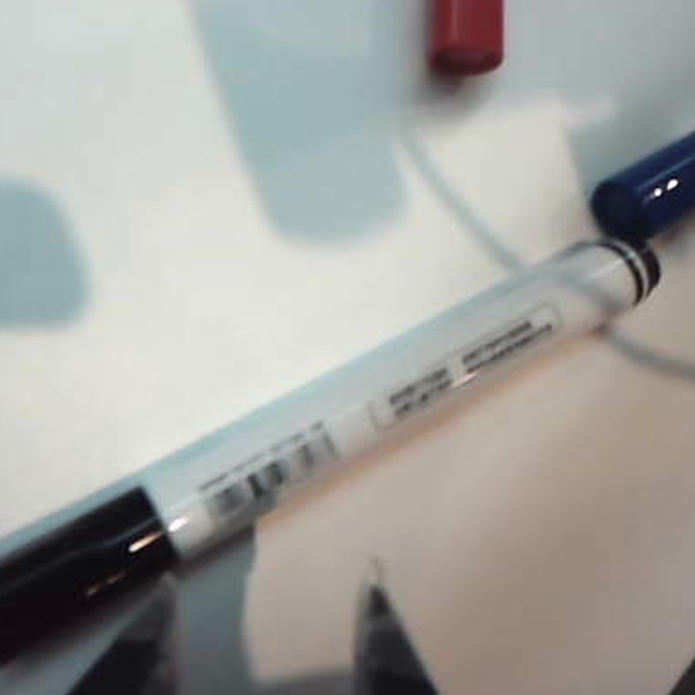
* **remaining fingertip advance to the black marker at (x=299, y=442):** 0.05 metres
